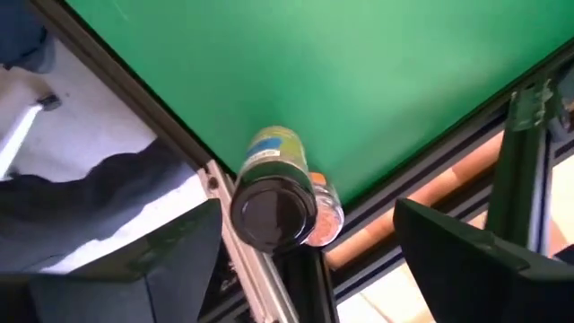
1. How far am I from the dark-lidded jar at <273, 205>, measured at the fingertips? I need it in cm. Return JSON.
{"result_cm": 4.2}
